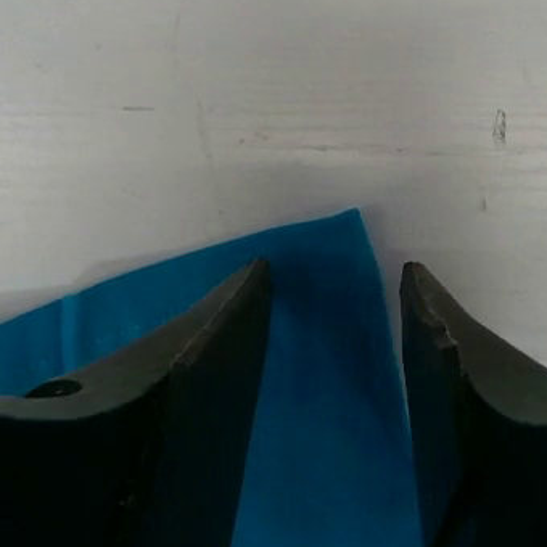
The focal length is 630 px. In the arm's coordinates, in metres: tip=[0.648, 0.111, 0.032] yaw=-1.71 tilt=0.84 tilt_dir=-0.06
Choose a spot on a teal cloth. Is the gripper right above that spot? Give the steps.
Teal cloth: pixel (330, 501)
Spot straight below the gripper: (336, 272)
Gap right in the picture ≈ -0.001 m
Gap up in the picture ≈ -0.059 m
Picture right, in the arm's axes = (cos(yaw), sin(yaw)) = (cos(-1.71), sin(-1.71)) = (-0.139, -0.990)
Picture up, in the arm's axes = (-sin(yaw), cos(yaw)) = (0.990, -0.139)
Move = gap right × picture right + gap up × picture up = -0.001 × (-0.139, -0.990) + (-0.059) × (0.990, -0.139) = (-0.058, 0.009) m
New position = tip + move = (0.648, 0.111) + (-0.058, 0.009) = (0.590, 0.120) m
Distance to move = √((-0.058)² + 0.009²) = 0.059 m
Lined up (within 0.02 m)? 0.059 ≥ 0.02, so no
